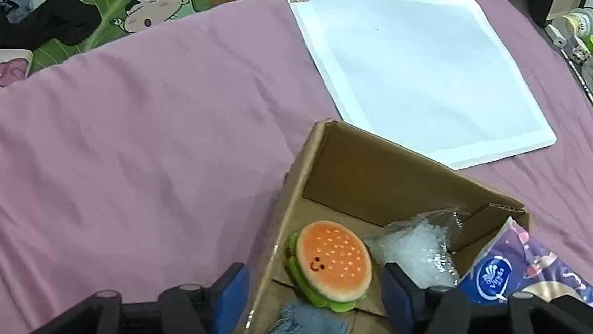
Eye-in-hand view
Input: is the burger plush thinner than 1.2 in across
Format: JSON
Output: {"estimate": false}
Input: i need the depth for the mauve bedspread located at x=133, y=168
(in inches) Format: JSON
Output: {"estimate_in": 10.2}
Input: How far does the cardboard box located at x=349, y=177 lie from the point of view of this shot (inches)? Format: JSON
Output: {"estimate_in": 10.0}
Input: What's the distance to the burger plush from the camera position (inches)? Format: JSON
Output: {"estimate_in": 9.3}
